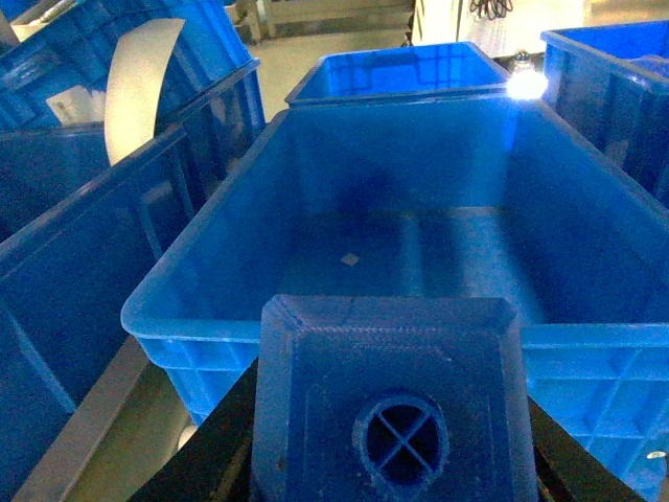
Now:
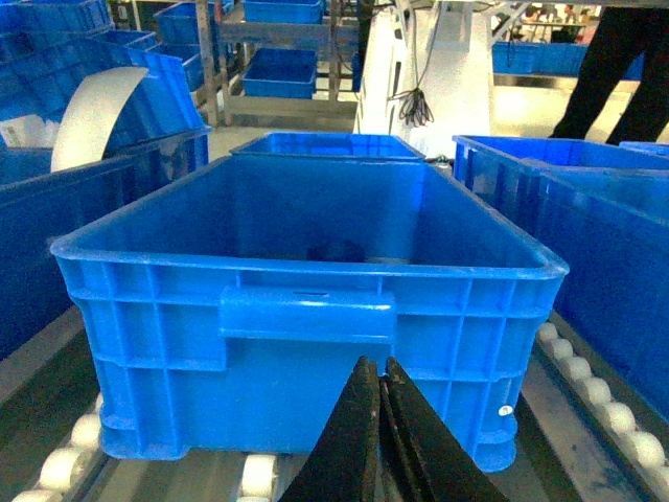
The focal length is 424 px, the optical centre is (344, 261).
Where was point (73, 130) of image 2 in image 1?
[119, 106]
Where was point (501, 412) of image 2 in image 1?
[650, 456]
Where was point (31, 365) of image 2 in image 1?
[129, 378]
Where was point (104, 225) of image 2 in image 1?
[171, 266]
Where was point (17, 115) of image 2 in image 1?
[63, 88]
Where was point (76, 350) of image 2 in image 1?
hidden
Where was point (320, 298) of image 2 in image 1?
hidden
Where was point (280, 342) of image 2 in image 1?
hidden
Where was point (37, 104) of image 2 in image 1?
[78, 73]
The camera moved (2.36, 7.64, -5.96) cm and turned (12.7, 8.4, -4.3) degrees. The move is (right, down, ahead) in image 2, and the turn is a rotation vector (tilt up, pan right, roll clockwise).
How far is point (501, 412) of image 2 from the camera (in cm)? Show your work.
Same point in image 1: (650, 456)
Lens distortion: small
Without the rotation = (650, 456) rotated by (-12.7, -8.4, 4.3) degrees = (579, 582)
Shift in y = 582 - 412 = 170 px
Pixels from centre = 582 - 261 = 321 px
Depth = (focal length × move down - pixels from centre × move ahead) / shift = (424 × 7.64 - 321 × (-5.96)) / 170 = (3239.36 - (-1913.16)) / 170 = 5152.52 / 170 = 30.3 cm
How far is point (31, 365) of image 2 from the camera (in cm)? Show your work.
Same point in image 1: (129, 378)
Lens distortion: small
Without the rotation = (129, 378) rotated by (-12.7, -8.4, 4.3) degrees = (4, 483)
Shift in y = 483 - 365 = 118 px
Pixels from centre = 483 - 261 = 222 px
Depth = (focal length × move down - pixels from centre × move ahead) / shift = (424 × 7.64 - 222 × (-5.96)) / 118 = (3239.36 - (-1323.12)) / 118 = 4562.48 / 118 = 38.7 cm
